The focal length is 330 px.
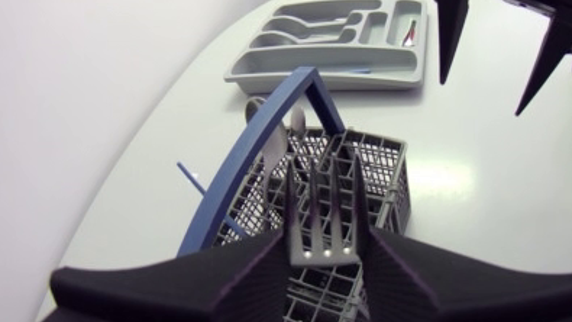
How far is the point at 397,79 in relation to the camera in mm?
465

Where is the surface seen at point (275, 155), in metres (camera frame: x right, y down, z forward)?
(-0.009, -0.004, 0.283)

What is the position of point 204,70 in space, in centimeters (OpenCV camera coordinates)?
(-20.6, -22.3, 78.2)

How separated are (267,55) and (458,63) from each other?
364 mm

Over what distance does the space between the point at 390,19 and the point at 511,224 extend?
17.49 inches

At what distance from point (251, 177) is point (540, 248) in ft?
1.08

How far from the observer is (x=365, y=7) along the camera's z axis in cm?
65.5

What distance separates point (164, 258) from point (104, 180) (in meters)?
0.32

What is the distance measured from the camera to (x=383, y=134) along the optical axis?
458 mm

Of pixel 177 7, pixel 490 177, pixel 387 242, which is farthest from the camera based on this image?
pixel 177 7

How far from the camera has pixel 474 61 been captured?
480 mm

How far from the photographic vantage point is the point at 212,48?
85.2cm

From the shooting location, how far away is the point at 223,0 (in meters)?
0.94

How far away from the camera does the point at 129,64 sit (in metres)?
0.70

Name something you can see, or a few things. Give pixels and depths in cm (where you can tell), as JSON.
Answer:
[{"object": "silver fork", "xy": [319, 218]}, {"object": "organizer", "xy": [339, 44], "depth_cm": 55.4}]

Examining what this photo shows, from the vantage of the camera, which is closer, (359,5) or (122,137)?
(359,5)

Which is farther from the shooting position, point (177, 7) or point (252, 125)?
point (177, 7)

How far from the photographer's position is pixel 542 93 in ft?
1.27
